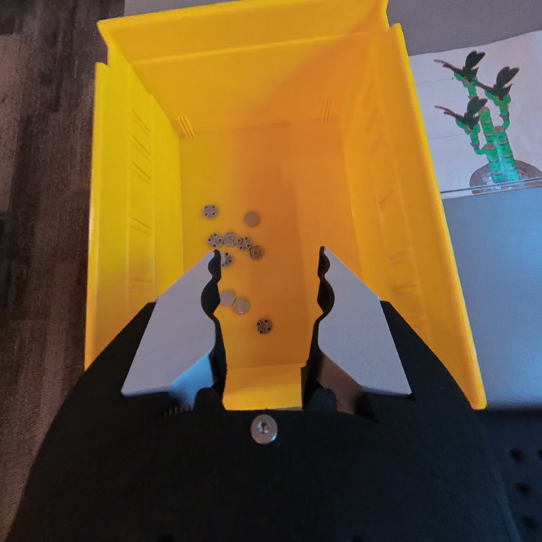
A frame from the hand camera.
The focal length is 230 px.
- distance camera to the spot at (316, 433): 4.9 centimeters.
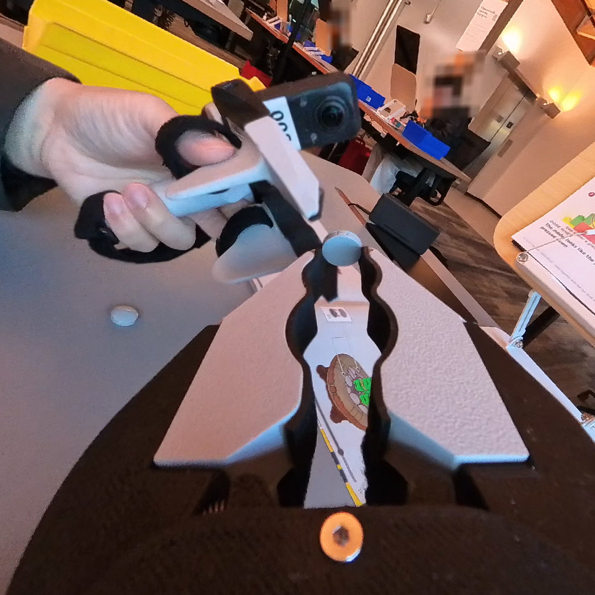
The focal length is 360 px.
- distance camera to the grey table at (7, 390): 20.9 centimeters.
